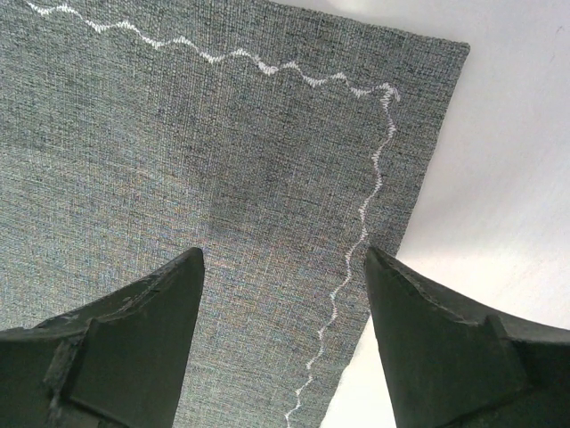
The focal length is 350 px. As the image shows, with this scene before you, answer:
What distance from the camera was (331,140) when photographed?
0.429 ft

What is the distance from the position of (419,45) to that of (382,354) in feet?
0.349

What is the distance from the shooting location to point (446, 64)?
115mm

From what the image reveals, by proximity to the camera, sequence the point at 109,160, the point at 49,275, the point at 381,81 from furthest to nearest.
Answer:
the point at 49,275
the point at 109,160
the point at 381,81

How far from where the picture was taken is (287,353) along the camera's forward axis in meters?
0.181

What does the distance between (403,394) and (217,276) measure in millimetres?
95

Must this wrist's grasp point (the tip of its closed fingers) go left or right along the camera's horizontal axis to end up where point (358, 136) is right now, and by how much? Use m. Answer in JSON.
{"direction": "right", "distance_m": 0.028}

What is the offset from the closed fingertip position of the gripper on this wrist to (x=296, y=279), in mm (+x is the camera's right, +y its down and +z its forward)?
(6, 13, 11)

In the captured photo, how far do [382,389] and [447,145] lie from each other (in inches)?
5.21

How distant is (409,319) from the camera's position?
0.096 meters

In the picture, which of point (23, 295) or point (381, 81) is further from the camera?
point (23, 295)

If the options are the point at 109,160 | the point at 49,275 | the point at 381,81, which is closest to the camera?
the point at 381,81

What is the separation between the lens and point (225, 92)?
0.419 ft

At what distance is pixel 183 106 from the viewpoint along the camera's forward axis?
0.132 meters

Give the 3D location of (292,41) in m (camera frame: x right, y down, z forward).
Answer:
(0.002, -0.059, 0.118)

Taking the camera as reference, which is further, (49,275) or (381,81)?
(49,275)

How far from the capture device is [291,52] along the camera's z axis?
11.9 centimetres

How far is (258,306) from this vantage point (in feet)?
0.556

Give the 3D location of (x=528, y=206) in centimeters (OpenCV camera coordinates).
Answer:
(9.3, -0.3, 13.3)

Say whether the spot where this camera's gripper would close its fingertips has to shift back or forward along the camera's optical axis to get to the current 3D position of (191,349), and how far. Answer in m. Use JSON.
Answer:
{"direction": "forward", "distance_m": 0.039}

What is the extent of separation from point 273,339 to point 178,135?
0.109 m

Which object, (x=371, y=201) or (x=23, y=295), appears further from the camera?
(x=23, y=295)

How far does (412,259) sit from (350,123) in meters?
0.065

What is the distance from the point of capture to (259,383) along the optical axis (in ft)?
0.637

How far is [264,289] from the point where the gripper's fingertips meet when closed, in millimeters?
26

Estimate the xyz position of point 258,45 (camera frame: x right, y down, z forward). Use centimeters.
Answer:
(-1.0, -5.8, 12.0)
